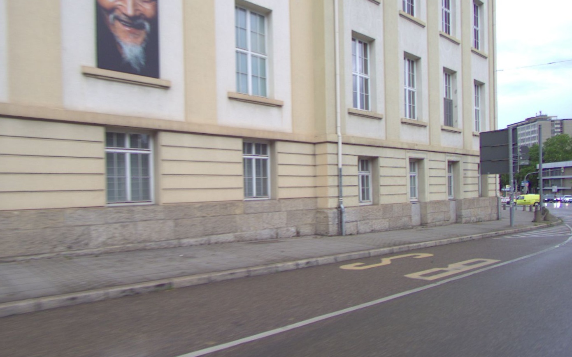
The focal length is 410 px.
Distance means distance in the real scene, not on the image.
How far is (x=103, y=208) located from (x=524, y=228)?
1936 cm

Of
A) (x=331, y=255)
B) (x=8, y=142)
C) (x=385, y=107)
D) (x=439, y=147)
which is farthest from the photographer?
(x=439, y=147)

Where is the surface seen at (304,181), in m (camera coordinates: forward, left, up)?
(15.07, -0.64, -0.13)

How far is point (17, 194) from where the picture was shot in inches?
326

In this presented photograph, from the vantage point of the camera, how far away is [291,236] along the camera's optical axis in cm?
1391

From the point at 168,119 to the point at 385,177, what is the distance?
10143 mm

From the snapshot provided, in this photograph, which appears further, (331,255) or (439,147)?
(439,147)

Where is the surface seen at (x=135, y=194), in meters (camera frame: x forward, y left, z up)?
(10.94, 4.17, -0.41)

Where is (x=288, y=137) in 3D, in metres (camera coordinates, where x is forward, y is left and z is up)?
(14.47, -0.06, 1.37)

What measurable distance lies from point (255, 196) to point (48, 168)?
6.67 metres

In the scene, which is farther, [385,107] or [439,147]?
[439,147]

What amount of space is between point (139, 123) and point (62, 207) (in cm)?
282

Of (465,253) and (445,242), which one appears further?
(445,242)

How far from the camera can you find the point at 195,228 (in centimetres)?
1146

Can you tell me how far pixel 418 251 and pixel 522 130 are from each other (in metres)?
13.2

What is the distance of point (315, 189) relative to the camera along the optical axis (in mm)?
15474

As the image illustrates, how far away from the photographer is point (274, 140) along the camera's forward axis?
1422cm

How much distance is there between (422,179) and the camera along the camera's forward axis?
20690 mm

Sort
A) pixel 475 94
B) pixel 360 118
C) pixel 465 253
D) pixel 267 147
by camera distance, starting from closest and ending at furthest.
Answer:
pixel 465 253
pixel 267 147
pixel 360 118
pixel 475 94

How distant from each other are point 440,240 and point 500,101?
17.0 meters

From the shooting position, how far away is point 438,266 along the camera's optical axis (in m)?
9.51

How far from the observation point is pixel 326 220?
1513 centimetres

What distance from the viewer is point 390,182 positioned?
1810cm
